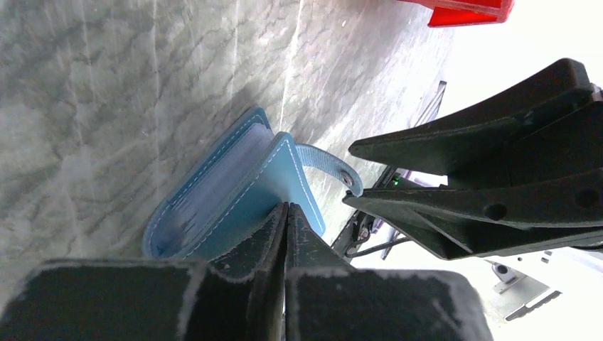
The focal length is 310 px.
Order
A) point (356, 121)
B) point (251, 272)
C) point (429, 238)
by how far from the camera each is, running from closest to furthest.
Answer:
point (251, 272), point (429, 238), point (356, 121)

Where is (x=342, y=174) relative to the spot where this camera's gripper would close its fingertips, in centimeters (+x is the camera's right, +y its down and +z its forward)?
(3.0, -1.6, 2.4)

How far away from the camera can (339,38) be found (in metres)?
0.185

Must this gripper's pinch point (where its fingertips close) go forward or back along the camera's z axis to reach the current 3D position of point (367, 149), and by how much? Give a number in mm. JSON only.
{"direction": "forward", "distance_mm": 50}

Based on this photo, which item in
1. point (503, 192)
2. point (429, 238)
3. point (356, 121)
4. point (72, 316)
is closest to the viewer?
point (72, 316)

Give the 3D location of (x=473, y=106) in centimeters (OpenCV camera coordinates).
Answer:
(9.7, -3.7, 17.2)

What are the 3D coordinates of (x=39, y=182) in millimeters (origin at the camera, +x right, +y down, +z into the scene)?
(-70, 3, 81)

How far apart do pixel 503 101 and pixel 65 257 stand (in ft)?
0.668

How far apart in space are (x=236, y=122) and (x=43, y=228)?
78 millimetres

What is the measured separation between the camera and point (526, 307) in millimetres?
652

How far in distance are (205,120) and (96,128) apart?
4.1cm

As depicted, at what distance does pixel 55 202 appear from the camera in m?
0.086

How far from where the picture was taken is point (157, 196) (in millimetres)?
117

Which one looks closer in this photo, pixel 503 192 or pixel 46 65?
pixel 46 65

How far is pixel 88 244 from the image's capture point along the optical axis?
3.94 inches

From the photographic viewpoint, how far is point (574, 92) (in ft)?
0.450

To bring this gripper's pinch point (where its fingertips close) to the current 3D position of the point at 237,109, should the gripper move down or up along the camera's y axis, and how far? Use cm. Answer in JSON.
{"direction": "up", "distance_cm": 4.5}

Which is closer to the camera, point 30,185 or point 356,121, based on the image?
point 30,185

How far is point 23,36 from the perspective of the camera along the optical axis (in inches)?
2.65

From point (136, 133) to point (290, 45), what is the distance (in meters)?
0.084

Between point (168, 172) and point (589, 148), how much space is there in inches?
7.10

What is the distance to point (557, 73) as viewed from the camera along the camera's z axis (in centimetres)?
14.5

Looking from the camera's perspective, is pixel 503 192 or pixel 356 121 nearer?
pixel 503 192

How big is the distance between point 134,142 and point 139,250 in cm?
4.6

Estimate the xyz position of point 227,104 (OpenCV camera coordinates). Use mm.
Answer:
(-31, -29, 129)

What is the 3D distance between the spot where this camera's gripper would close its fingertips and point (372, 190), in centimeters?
5.6

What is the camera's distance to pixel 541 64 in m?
0.502
